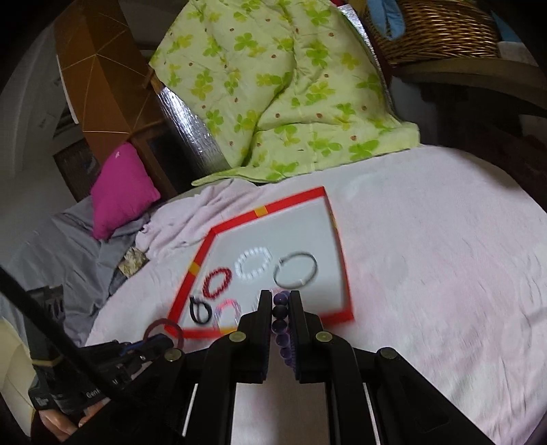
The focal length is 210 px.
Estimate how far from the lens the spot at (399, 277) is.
21.5 centimetres
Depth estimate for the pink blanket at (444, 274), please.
18.6 centimetres
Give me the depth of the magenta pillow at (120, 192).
68.1 centimetres
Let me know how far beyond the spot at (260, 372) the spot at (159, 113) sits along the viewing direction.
75.7 centimetres
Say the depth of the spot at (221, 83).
67.2 centimetres
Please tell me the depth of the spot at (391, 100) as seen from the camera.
62.2 centimetres
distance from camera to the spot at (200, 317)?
29.0 centimetres
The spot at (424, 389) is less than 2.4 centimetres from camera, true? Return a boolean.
false
